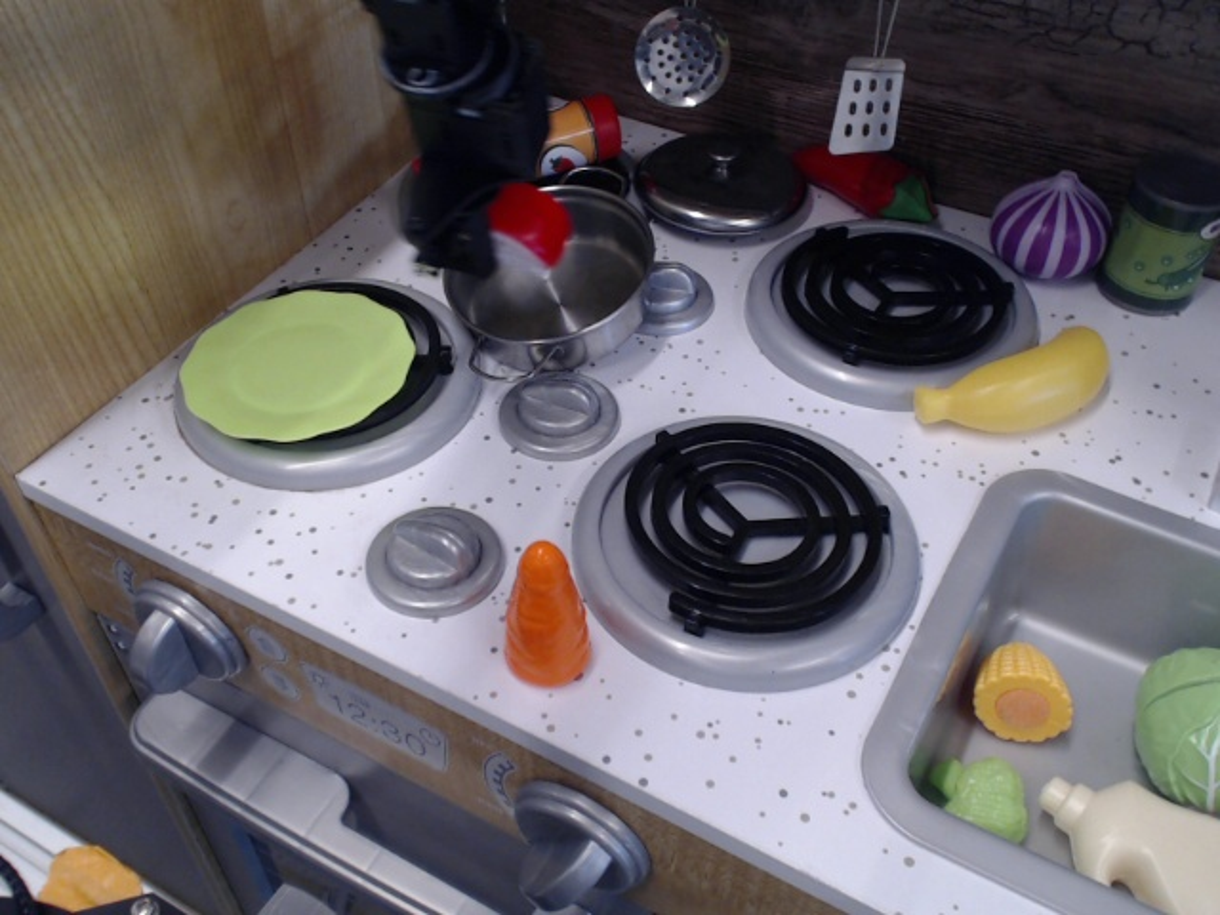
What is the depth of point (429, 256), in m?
0.46
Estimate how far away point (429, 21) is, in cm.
38.9
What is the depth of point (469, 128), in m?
0.43
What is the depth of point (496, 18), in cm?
40.8
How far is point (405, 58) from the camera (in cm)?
40.9
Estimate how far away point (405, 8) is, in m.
0.39
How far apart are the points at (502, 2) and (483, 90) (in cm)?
3.2
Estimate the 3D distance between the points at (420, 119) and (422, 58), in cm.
3.0
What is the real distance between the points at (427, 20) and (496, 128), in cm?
4.9
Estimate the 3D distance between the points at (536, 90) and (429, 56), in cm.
4.2
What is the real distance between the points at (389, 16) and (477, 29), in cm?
3.1
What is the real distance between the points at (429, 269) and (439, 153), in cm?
4.5
